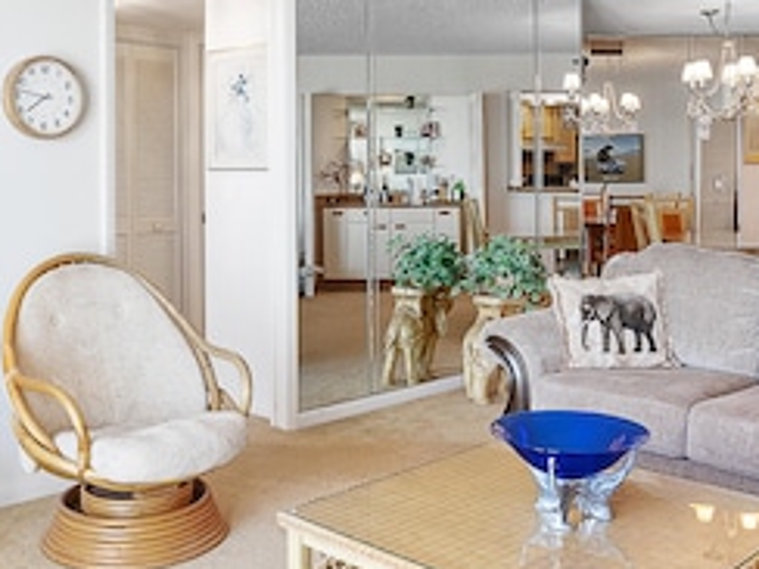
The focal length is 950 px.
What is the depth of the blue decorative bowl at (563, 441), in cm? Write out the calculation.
Edge pixels: (494, 431), (649, 436)
Actual size ≈ 38.1 cm
Size in the image = √((649 - 494)² + (436 - 431)²) = 155 px
Depth = focal length × actual size / size in the image = 950 × 38.1 / 155 = 233.5 cm
